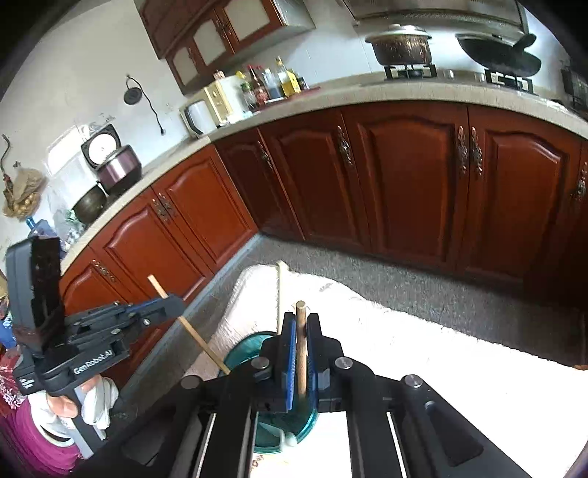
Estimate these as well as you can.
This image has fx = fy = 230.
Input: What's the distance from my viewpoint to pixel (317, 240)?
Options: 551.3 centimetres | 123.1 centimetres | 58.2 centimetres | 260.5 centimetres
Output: 123.1 centimetres
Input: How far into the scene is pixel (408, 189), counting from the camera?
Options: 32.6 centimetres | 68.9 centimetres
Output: 68.9 centimetres
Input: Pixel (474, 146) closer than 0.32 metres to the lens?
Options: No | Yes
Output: No
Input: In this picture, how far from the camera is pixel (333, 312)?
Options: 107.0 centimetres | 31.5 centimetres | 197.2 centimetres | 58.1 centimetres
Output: 31.5 centimetres
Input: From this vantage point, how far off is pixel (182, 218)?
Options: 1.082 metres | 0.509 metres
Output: 1.082 metres
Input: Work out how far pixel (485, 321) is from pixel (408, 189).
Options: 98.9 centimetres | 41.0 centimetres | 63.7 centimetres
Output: 63.7 centimetres
